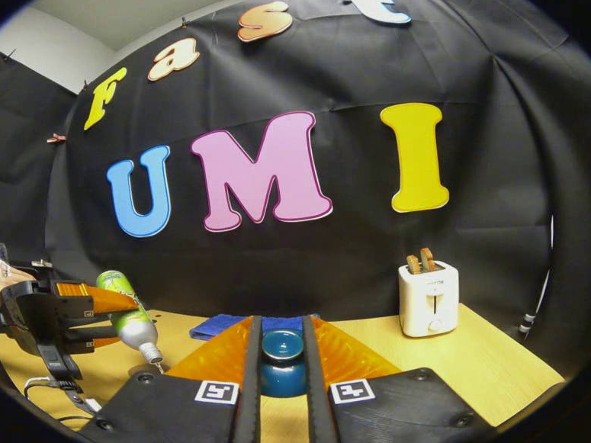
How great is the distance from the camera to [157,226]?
744mm

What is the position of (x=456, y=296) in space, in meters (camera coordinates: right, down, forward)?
(0.330, 0.175, 0.403)

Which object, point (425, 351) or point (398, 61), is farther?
point (398, 61)

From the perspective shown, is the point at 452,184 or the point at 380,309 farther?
the point at 380,309

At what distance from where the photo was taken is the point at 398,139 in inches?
21.91

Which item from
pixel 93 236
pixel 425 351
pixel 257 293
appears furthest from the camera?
pixel 93 236

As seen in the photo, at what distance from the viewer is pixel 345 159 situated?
2.003 ft

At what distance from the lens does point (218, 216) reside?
0.698 metres

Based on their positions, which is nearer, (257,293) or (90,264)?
(257,293)

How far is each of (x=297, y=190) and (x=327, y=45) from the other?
1.900 feet

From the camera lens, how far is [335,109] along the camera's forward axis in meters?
0.617

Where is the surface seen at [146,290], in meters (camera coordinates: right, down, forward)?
(-0.577, 0.312, 0.800)

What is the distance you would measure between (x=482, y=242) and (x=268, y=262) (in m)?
0.596

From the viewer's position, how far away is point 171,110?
2.498ft

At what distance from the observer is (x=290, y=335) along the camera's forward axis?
11.0 cm

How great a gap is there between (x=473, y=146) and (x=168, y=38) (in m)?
1.563

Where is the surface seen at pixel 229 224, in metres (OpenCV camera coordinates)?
(-0.188, 0.011, 0.692)

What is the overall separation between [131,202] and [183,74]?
2.103 ft

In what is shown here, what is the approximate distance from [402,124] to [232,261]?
25.27 inches

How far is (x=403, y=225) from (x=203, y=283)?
0.628m

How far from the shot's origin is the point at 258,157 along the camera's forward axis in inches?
26.33

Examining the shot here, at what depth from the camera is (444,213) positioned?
0.540m

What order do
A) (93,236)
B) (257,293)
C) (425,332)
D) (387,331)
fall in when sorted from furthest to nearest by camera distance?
(93,236), (257,293), (387,331), (425,332)
